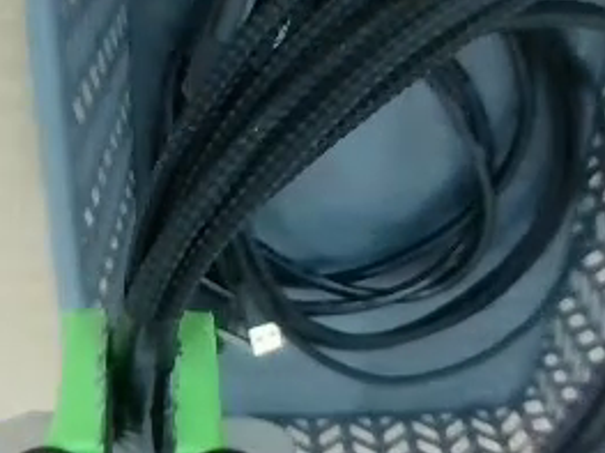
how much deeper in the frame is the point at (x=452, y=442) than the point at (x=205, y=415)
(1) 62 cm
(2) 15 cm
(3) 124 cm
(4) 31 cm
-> 4
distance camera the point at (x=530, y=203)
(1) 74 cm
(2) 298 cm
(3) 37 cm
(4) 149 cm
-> 3
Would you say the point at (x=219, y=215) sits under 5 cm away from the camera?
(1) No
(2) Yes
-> 1
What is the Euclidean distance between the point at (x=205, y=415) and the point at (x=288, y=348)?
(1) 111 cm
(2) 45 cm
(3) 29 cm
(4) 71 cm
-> 3
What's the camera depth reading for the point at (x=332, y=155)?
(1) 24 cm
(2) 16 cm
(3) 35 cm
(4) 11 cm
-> 3
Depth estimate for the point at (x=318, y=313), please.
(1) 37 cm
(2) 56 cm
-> 1
